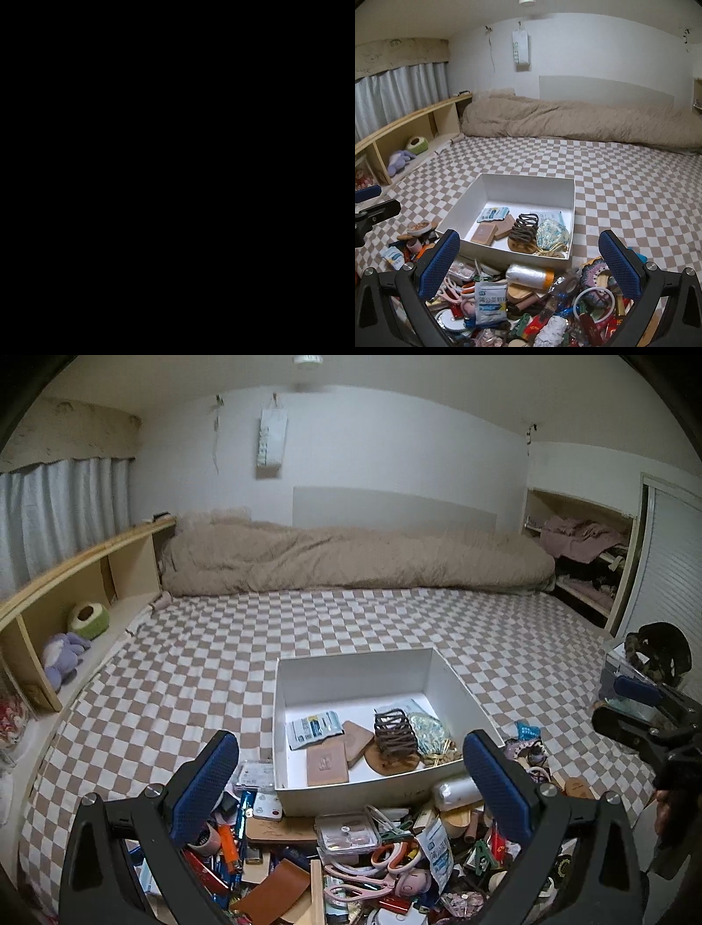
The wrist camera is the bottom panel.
The z-distance from the camera to the checked bedspread at (x=184, y=670) is 56.6 centimeters.
Seen from the camera, the orange lighter at (x=224, y=837) lies at a depth of 26.3 centimeters.
The camera depth at the wooden disc at (x=388, y=762) is 41.0 centimeters.
